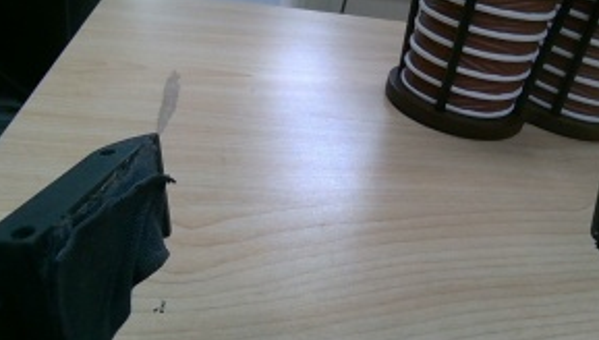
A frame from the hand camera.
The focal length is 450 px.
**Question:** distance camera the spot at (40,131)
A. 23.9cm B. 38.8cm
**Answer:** A

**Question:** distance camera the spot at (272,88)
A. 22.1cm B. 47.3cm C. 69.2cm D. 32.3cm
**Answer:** D

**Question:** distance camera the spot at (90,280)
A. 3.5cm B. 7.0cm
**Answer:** B

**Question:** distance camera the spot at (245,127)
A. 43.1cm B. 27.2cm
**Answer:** B

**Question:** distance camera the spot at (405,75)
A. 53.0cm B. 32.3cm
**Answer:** B

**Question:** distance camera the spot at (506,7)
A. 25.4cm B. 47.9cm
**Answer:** A

